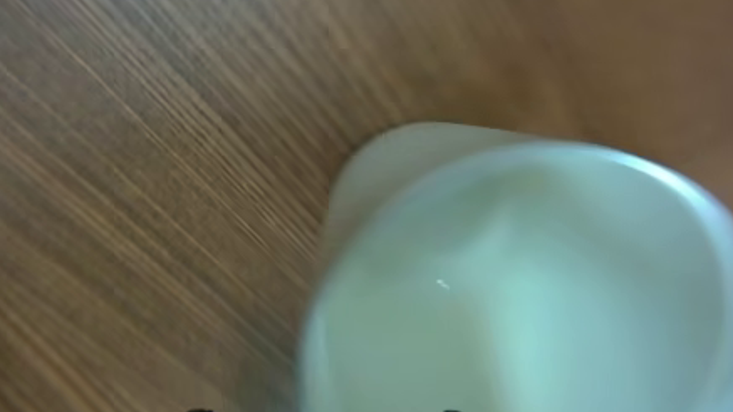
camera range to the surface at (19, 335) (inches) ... 6.7
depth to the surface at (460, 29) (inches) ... 6.2
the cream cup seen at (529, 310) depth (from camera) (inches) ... 6.9
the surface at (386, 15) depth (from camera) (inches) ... 6.1
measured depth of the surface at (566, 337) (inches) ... 6.9
